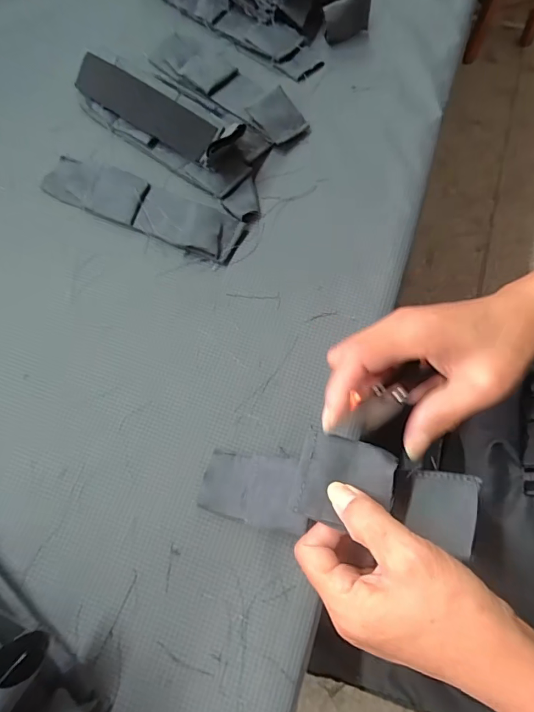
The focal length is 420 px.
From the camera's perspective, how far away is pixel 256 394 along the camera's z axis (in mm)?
342

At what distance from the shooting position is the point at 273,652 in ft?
0.919

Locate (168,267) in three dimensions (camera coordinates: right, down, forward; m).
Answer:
(-0.090, -0.081, 0.387)

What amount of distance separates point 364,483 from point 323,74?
0.445 m

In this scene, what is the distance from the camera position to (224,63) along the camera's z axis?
47.2 centimetres

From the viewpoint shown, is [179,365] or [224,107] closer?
[179,365]

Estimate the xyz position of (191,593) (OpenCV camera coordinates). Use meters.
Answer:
(-0.052, 0.164, 0.293)

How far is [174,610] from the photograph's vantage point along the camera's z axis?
11.38 inches

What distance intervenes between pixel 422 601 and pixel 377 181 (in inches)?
14.64

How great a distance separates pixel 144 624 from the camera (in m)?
0.288

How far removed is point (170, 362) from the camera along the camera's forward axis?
355 millimetres

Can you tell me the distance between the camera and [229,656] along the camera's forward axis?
280 millimetres

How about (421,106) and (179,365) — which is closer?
(179,365)

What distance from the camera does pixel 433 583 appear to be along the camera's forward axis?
18.0cm

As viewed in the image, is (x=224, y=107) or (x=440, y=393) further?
(x=224, y=107)

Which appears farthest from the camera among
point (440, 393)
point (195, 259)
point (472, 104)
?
point (472, 104)

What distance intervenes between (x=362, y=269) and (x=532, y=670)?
297 millimetres

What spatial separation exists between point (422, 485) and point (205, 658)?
18.5 cm

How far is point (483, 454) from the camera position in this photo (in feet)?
0.933

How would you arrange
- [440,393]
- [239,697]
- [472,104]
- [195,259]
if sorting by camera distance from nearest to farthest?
[440,393]
[239,697]
[195,259]
[472,104]

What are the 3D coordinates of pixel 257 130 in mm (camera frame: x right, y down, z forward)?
(-9, -230, 431)

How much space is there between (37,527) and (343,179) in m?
0.404

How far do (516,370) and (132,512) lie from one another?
0.886 feet
